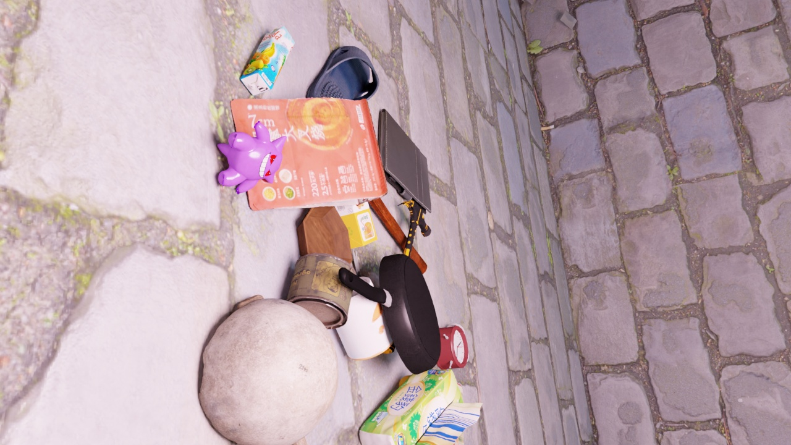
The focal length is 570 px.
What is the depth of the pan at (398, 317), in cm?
88.9
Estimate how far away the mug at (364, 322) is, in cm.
89.2
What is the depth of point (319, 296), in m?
0.767
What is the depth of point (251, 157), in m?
0.719
